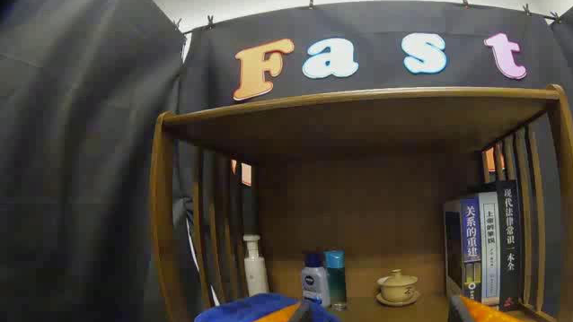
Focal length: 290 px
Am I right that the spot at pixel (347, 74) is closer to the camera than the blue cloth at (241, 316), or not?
No
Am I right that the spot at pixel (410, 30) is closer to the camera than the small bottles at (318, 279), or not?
No
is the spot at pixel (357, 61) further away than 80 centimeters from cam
Yes
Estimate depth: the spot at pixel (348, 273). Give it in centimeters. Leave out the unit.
61.7
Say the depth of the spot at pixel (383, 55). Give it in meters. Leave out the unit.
1.194
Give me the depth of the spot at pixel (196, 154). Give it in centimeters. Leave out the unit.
53.8
